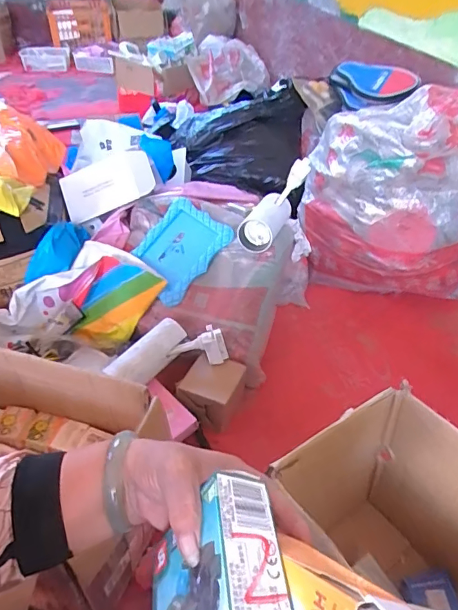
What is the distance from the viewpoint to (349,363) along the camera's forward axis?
1.185 metres

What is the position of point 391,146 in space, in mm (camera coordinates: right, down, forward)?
(348, -341, 1005)

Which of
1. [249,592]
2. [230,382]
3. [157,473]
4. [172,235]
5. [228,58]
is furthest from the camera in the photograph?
[228,58]

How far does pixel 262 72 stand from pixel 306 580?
8.690ft

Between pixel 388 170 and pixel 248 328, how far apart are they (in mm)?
450

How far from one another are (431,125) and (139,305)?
0.717 meters

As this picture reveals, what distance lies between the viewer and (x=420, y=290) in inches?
48.25

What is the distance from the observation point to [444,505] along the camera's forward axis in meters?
0.642

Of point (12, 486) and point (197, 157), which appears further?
point (197, 157)

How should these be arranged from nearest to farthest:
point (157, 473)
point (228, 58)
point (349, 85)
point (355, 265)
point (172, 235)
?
point (157, 473) < point (172, 235) < point (355, 265) < point (349, 85) < point (228, 58)

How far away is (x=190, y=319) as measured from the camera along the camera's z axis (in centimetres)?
101.9

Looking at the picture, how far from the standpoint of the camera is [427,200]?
3.457ft

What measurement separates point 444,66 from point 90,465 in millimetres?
1504

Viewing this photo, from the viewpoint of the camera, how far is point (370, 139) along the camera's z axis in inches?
39.97

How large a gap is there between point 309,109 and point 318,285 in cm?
55.9

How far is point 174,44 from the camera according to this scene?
2150mm

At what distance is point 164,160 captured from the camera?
1.351 meters

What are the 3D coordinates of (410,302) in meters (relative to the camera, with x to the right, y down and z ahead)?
(0.475, -0.008, 1.225)

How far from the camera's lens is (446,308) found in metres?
1.247

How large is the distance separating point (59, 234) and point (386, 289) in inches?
32.73

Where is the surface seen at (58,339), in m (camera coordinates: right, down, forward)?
(-0.384, 0.078, 1.055)

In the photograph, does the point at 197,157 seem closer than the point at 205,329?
No

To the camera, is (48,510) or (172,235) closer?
(48,510)
